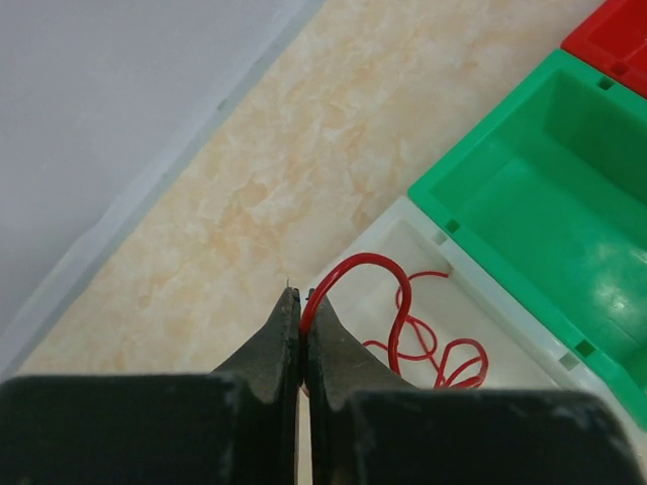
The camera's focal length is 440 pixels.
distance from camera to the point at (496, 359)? 29.9 cm
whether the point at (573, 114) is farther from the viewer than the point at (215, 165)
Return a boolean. False
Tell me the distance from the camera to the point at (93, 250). 44.3 cm
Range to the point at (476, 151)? 26.3 cm
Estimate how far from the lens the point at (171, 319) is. 39.4 cm
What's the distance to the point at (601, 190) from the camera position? 30.0 cm
